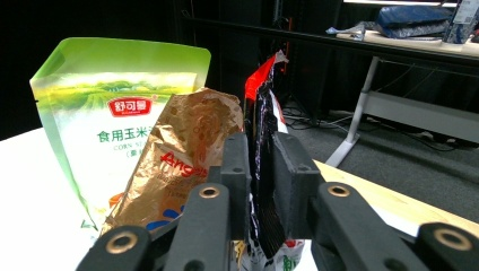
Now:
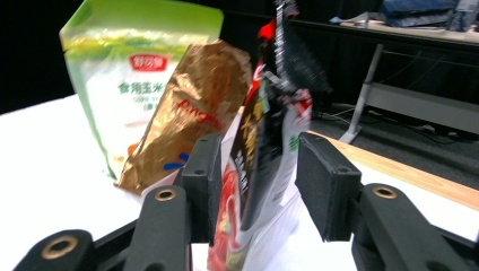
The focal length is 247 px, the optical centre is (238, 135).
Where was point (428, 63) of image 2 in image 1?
[425, 71]
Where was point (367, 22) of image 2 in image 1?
[364, 32]
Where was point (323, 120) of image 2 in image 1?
[321, 128]
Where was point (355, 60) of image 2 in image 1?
[352, 67]
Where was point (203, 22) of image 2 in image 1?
[190, 60]
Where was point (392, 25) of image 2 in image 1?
[388, 36]
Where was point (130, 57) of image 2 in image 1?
[110, 102]
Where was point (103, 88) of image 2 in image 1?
[80, 137]
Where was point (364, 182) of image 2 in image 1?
hidden
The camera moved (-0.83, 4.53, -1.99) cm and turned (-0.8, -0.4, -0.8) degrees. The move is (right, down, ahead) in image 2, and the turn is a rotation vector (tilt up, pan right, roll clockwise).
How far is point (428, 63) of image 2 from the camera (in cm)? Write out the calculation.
Match in image 1: (425, 71)
Lens distortion: small
With the camera's turn undone = (425, 71) rotated by (0.8, 0.4, 0.8) degrees = (429, 70)
Parallax in y = 70 - 63 = 7 px, too small to triangulate
Depth by eye ≈ 151.0 cm
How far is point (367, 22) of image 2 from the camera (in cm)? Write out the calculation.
Match in image 1: (364, 32)
Lens distortion: small
With the camera's turn undone = (364, 32) rotated by (0.8, 0.4, 0.8) degrees = (368, 29)
Parallax in y = 29 - 22 = 7 px, too small to triangulate
Depth by eye ≈ 102.0 cm
